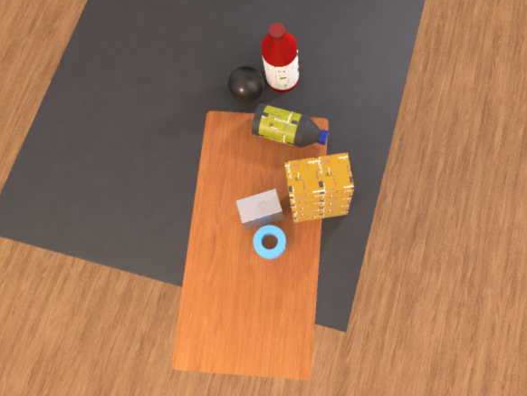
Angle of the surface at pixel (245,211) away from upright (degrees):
90
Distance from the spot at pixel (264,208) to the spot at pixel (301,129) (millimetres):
172
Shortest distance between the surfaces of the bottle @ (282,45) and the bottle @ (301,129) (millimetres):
51
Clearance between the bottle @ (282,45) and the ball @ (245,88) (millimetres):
8
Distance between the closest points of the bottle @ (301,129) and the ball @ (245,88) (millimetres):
18
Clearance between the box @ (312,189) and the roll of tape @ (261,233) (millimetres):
29
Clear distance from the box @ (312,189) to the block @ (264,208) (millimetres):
18
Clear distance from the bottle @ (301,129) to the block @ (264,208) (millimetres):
104
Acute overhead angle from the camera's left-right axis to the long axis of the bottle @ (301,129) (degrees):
18
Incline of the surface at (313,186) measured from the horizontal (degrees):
0
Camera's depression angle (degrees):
74
